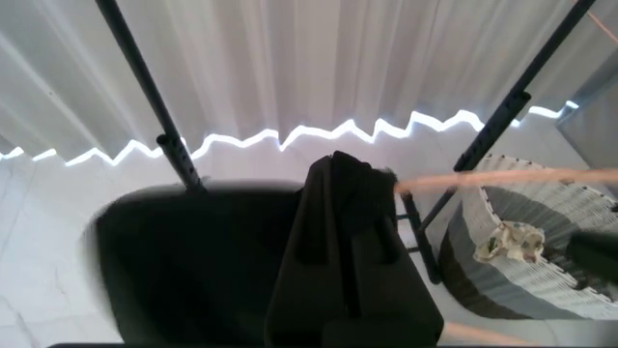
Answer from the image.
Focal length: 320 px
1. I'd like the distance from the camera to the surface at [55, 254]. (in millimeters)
1184 mm
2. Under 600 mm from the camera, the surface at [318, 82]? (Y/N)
N
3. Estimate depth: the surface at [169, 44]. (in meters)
1.097 m
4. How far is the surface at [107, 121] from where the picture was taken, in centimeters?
133.4 cm
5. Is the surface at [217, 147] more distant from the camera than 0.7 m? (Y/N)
Y
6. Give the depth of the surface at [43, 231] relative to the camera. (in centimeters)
122.9 cm
